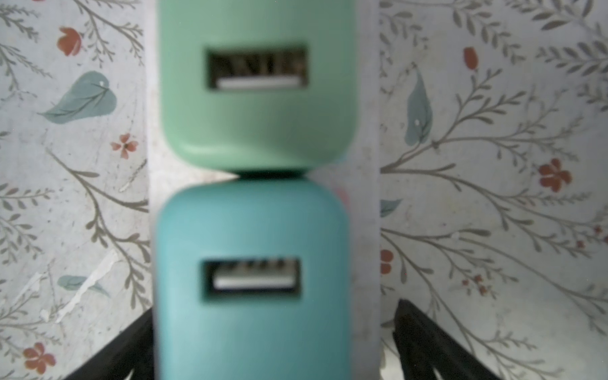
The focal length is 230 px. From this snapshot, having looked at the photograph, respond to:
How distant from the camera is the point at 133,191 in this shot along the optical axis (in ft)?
0.319

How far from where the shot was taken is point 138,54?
94 mm

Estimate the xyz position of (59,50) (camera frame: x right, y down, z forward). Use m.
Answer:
(-0.110, -0.059, 0.090)

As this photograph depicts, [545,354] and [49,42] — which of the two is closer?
[49,42]

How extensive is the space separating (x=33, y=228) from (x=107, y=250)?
3.5 centimetres

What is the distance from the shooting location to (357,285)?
7.7 centimetres

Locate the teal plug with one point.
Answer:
(250, 230)

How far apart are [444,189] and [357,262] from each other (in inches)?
2.45

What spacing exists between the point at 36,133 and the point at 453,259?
200mm

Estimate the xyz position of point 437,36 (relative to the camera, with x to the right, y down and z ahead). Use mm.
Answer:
(60, -65, 106)

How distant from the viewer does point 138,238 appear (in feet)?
0.323

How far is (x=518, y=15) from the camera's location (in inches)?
4.29

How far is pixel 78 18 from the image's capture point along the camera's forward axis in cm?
9.0

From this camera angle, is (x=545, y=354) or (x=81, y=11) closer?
(x=81, y=11)

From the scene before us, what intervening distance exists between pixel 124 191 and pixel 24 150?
4.9cm

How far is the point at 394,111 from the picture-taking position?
0.106m

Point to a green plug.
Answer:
(257,126)

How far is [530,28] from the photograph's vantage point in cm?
11.0
